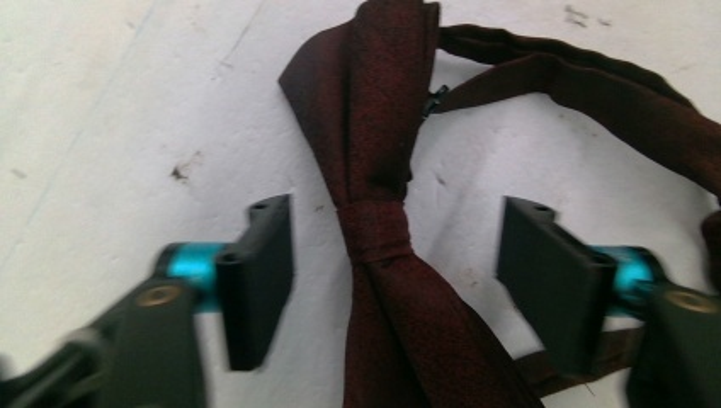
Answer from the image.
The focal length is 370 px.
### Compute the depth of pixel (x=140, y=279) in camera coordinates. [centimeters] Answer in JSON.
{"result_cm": 12.4}

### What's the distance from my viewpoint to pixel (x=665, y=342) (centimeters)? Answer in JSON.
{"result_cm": 5.5}

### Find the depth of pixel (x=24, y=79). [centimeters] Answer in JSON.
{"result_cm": 13.2}

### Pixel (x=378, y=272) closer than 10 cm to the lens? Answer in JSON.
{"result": true}

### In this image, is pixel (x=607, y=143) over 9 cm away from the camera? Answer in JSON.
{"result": true}

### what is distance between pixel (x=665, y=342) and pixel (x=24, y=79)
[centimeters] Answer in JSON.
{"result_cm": 19.5}

